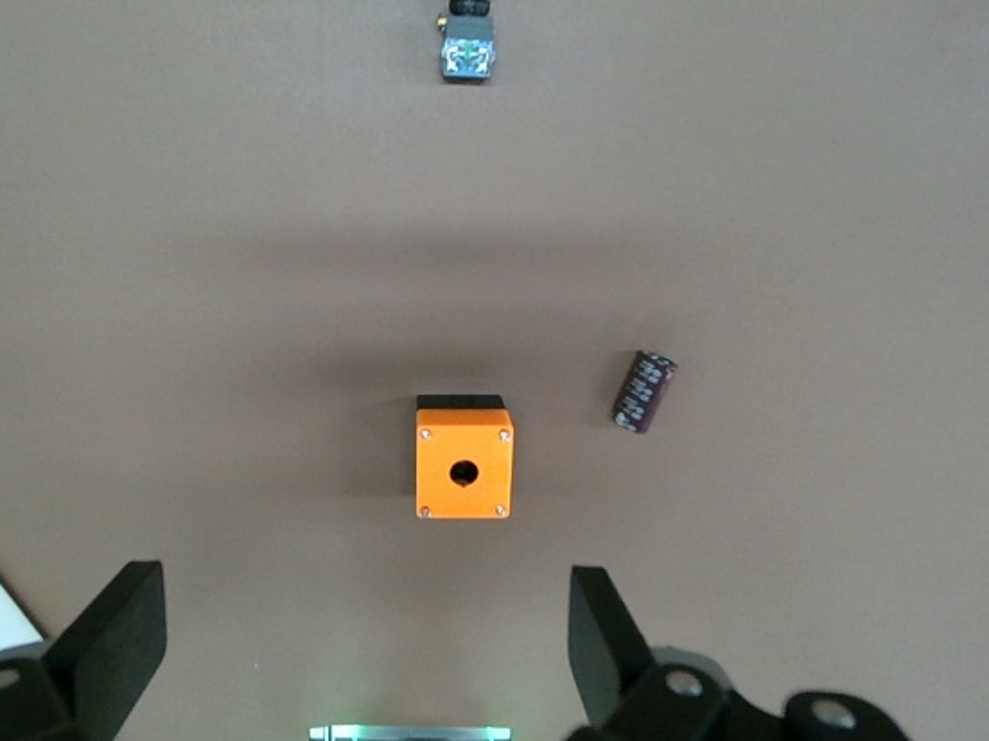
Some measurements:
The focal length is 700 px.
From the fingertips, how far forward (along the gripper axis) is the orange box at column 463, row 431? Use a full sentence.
The axial distance from the jaws to the orange box at column 463, row 431 is 0.353 m.
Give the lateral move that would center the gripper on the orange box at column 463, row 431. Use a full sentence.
For the fingers to line up with the orange box at column 463, row 431, the hand should shift 0.048 m to the right.
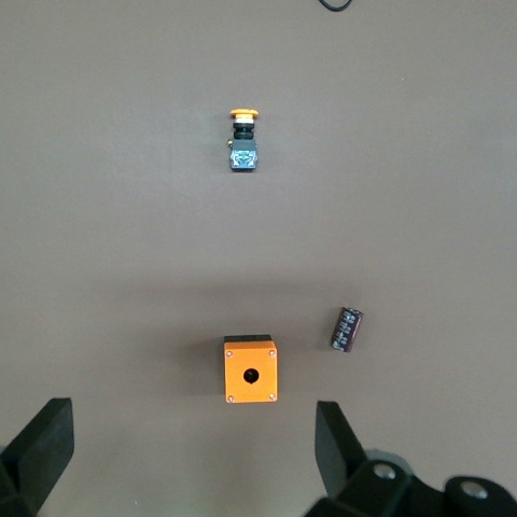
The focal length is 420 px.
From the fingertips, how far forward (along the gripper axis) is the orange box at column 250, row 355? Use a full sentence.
The axial distance from the jaws to the orange box at column 250, row 355 is 0.402 m.
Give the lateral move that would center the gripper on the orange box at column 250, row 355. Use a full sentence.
For the fingers to line up with the orange box at column 250, row 355, the hand should shift 0.049 m to the right.
